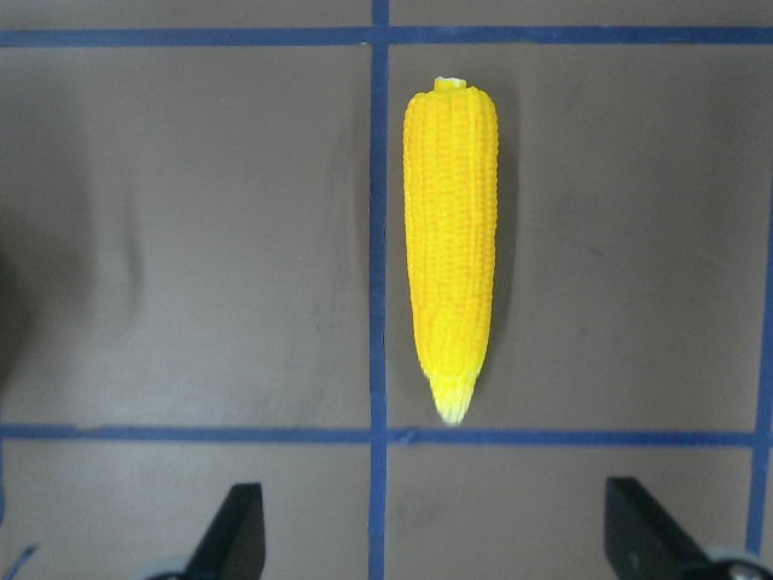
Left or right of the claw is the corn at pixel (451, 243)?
Right, as far as I can tell.
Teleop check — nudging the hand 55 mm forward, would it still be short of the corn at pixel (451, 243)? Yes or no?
Yes.
